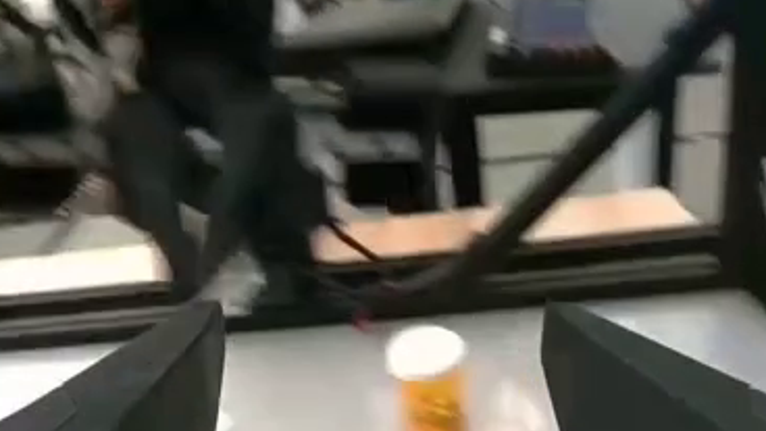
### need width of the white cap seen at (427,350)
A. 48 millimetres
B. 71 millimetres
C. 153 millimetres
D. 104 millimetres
A.

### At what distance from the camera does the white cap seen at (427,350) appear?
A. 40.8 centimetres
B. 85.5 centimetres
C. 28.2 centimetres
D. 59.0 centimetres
A.

